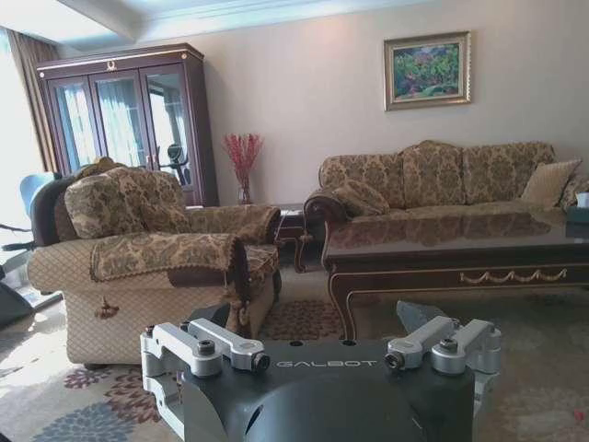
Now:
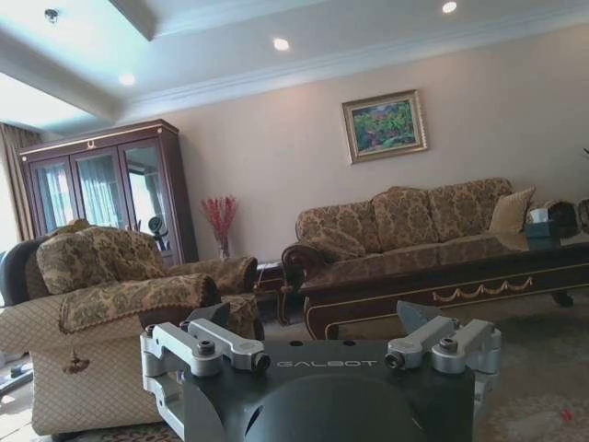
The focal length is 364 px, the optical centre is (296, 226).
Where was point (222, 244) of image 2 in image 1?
[243, 183]
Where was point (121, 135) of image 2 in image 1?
[142, 58]
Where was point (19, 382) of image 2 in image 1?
[50, 301]
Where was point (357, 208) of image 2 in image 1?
[385, 160]
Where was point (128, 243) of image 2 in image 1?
[153, 185]
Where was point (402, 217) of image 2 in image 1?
[431, 175]
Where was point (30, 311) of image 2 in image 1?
[62, 255]
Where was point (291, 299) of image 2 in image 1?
[309, 247]
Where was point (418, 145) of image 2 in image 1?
[460, 96]
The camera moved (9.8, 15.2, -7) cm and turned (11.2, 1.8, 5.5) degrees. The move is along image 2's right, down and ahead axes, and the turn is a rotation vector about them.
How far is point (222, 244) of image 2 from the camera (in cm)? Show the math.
Match in image 1: (243, 183)
Lens distortion: small
With the camera's turn undone = (243, 183) rotated by (-11.2, -1.8, -5.5) degrees = (231, 260)
Disparity in y = 260 − 244 = 16 px
Pixels from centre = 260 − 226 = 34 px
Depth = (focal length × move down − pixels from centre × move ahead) / disparity = (364 × 15.2 − 34 × (-7)) / 16 = (5532.8 − (-238)) / 16 = 5770.8 / 16 = 360.7 cm
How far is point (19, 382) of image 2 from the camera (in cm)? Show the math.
Match in image 1: (50, 301)
Lens distortion: small
With the camera's turn undone = (50, 301) rotated by (-11.2, -1.8, -5.5) degrees = (27, 409)
Disparity in y = 409 − 382 = 27 px
Pixels from centre = 409 − 226 = 183 px
Depth = (focal length × move down − pixels from centre × move ahead) / disparity = (364 × 15.2 − 183 × (-7)) / 27 = (5532.8 − (-1281)) / 27 = 6813.8 / 27 = 252.4 cm
